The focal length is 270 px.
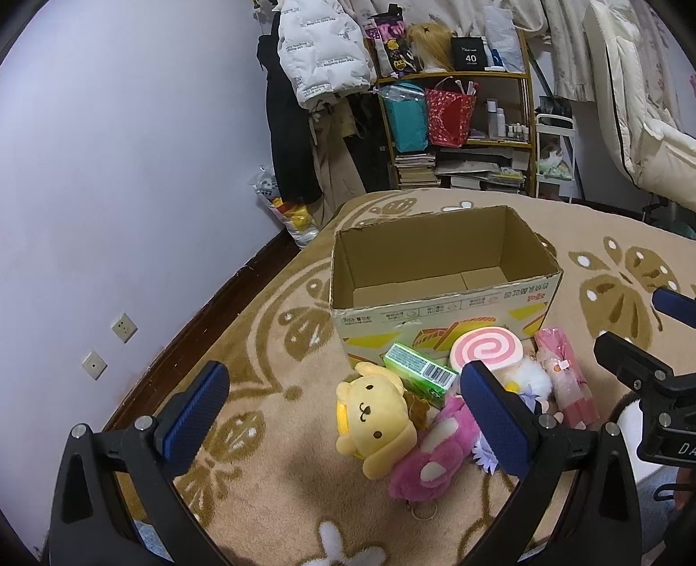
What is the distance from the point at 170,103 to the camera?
2.447ft

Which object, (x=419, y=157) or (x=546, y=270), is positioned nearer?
(x=546, y=270)

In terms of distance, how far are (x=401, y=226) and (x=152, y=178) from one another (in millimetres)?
986

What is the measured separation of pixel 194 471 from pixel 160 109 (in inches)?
46.14

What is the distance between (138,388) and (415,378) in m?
1.141

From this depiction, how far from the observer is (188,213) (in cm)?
97.3

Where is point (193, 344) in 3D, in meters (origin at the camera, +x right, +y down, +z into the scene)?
(-0.686, 0.275, 1.058)

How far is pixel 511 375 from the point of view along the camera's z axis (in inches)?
8.96

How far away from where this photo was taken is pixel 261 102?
1.116 meters

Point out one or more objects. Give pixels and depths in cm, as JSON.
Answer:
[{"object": "pink packet", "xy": [566, 380], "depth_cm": 21.3}, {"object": "yellow dog plush", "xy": [376, 416], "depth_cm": 21.0}, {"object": "white fluffy toy", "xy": [533, 380], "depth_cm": 21.2}, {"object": "wooden shelf", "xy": [497, 143], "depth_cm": 96.0}, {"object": "green carton", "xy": [420, 369], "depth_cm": 24.6}, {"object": "beige patterned rug", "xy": [269, 438], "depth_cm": 26.4}]

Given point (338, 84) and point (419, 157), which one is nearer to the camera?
point (338, 84)

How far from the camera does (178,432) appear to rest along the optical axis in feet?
0.197

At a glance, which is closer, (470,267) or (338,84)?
(470,267)

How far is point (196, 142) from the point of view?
0.913 meters

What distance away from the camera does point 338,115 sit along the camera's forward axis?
1.077 meters

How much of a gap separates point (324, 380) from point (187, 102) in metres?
1.190

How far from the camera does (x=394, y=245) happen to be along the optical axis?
0.367 meters

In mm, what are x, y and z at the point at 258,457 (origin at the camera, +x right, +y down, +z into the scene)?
(-100, 195, 248)
